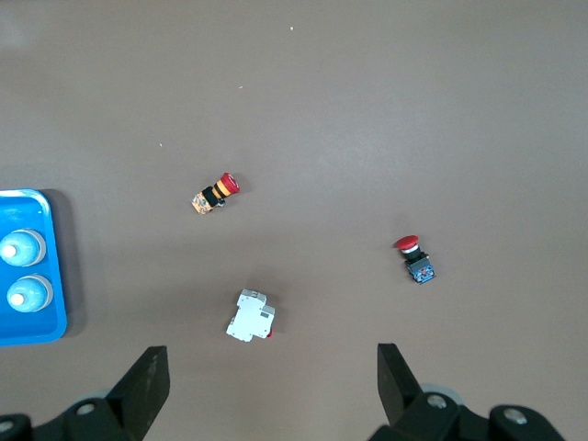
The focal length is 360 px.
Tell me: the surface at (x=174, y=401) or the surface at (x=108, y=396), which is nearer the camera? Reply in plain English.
The surface at (x=108, y=396) is in front.

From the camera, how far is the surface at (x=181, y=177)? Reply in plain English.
60.8 cm from the camera.

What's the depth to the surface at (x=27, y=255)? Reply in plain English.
Looks like 57.2 cm.

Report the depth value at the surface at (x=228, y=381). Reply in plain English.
Estimated at 64.5 cm.

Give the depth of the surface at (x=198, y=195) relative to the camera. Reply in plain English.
Depth: 58.5 cm.

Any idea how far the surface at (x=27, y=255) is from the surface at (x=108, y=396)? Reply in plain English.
roughly 59.1 cm

